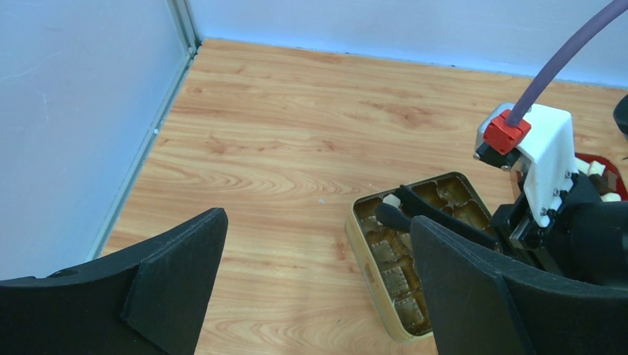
> Guess how far the spot at pixel column 455, row 133 is from the lens.
~0.570 metres
> Depth estimate for the spot at pixel column 247, row 147, please.
~0.530 metres
> From where the camera stands, is the spot at pixel column 164, row 163 or the spot at pixel column 393, row 196 closer?
The spot at pixel column 393, row 196
> Along the viewing direction, how far away is the spot at pixel column 56, row 263?
~0.404 metres
> how far between the spot at pixel column 396, row 105 and the spot at pixel column 247, row 147
~0.285 metres
> How far is the spot at pixel column 567, row 30 from me, looking through this camera?
~0.597 metres
